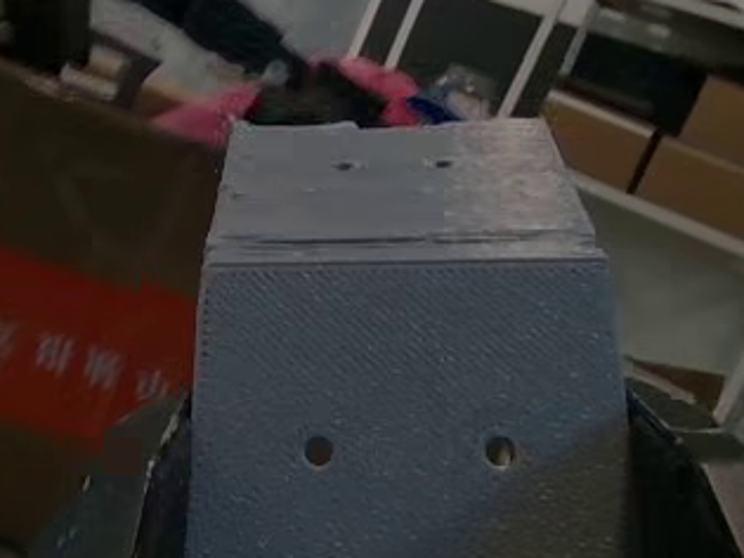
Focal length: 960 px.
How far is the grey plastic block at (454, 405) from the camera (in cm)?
9.6
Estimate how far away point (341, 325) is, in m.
0.10
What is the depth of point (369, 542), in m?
0.09
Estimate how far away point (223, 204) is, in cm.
11.6
